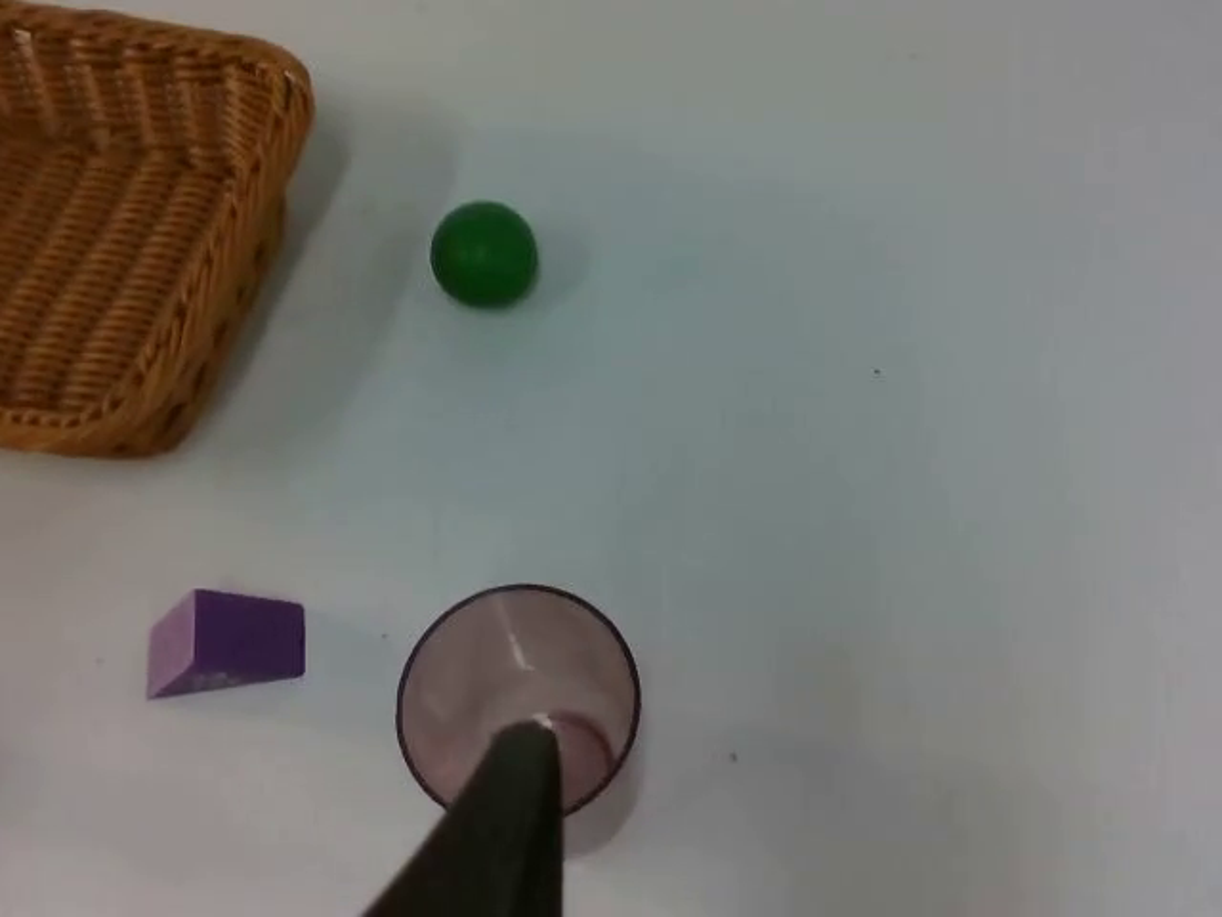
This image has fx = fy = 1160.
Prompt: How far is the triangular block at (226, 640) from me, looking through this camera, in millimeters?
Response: Roughly 419 millimeters

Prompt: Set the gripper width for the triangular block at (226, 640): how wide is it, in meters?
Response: Roughly 0.037 meters

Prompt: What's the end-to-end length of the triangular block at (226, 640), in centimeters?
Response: Roughly 5.8 centimeters

